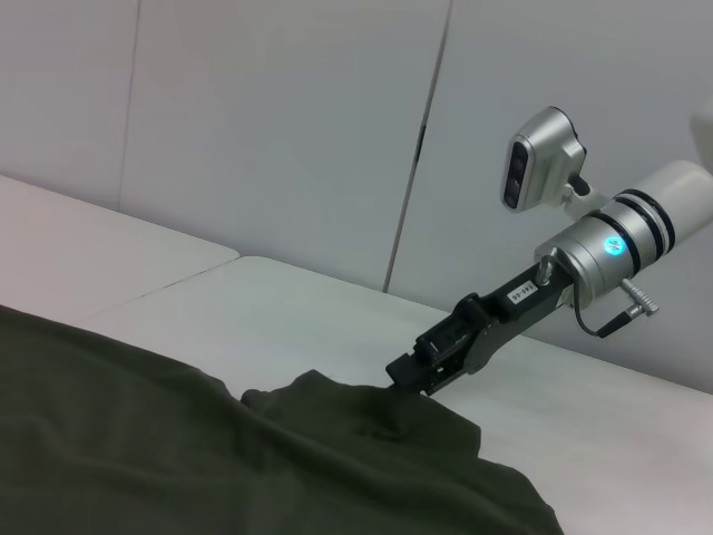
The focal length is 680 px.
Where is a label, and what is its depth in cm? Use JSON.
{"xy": [528, 289], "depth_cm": 51.6}
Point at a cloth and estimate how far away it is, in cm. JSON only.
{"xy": [123, 440], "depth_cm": 41.4}
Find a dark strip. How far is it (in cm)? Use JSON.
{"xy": [642, 195], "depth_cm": 52.8}
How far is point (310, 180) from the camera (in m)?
0.824
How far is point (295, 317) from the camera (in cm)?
67.7
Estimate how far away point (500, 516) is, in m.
0.406
